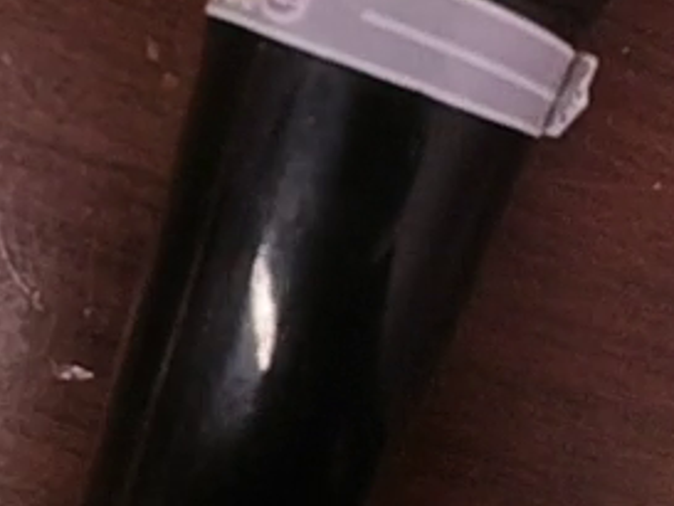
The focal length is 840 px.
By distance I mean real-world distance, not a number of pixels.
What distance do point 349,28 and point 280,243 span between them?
0.064 ft

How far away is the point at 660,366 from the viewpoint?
0.121 metres

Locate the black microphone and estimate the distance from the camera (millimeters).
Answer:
[317, 344], 76 millimeters

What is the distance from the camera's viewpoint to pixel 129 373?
8.3 cm

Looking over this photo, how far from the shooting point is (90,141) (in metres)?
0.101

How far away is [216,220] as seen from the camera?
0.075 metres

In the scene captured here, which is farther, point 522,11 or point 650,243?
point 650,243

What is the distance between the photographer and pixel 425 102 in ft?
0.229

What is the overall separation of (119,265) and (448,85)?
54mm

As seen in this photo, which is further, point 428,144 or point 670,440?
point 670,440

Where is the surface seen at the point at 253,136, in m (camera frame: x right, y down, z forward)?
(-0.007, -0.010, 0.073)

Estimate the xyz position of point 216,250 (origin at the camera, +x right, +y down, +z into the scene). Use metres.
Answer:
(-0.011, 0.000, 0.076)

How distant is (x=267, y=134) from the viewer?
72mm

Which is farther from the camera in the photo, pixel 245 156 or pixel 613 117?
pixel 613 117

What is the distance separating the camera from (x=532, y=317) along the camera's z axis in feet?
0.379

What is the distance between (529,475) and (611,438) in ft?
0.046

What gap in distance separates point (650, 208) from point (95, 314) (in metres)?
0.078

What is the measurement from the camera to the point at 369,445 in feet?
0.269
